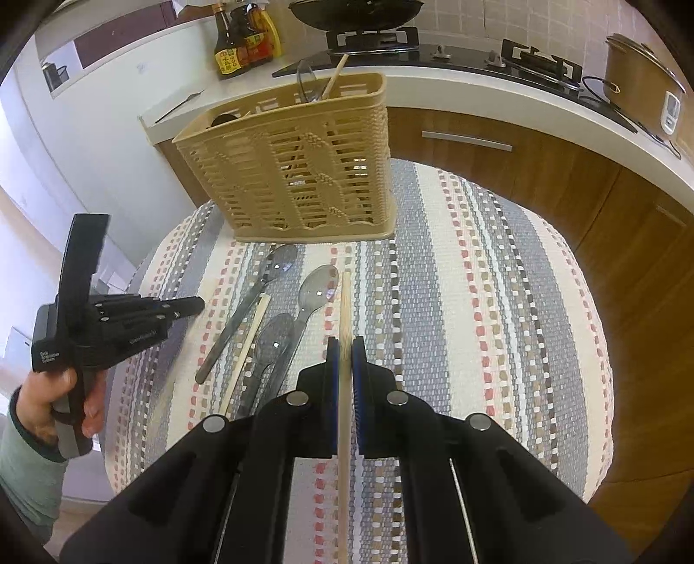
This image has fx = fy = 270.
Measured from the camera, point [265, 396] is 7.8in away.
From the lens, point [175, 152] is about 20.0in away.
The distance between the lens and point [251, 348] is 8.7in.
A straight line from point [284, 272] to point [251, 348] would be 3.2in long.
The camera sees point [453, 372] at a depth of 7.2in.
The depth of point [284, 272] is 10.3in.
